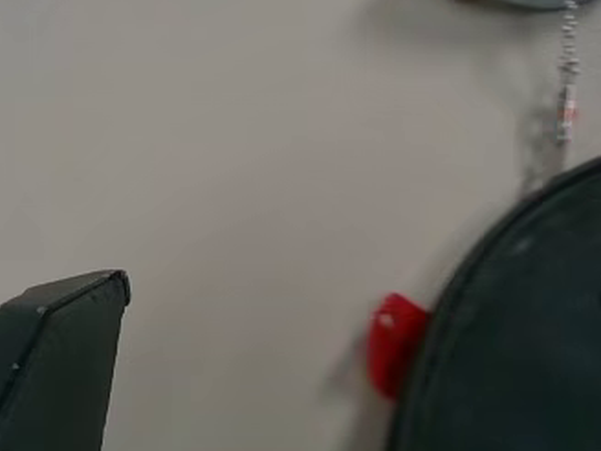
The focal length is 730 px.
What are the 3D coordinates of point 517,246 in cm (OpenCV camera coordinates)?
(4.8, 0.5, 15.9)

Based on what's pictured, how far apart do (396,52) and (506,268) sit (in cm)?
11.1

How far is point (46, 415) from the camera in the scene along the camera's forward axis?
7.2cm

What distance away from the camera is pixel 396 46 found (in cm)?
24.5

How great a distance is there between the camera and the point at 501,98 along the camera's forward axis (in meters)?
0.217

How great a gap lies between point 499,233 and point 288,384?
0.196 feet

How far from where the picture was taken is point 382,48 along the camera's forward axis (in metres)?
0.246

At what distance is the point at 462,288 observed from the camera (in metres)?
0.152

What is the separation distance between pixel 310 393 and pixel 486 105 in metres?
0.107

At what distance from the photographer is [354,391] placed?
0.158 m

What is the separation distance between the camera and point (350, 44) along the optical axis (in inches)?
9.87

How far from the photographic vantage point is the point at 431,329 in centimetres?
15.2

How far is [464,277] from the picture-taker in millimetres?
154

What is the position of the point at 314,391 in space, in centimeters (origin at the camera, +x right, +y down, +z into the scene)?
(0.3, 3.7, 16.0)

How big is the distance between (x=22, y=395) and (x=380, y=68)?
192 mm

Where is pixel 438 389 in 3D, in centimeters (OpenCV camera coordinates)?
(2.7, 3.2, 13.9)
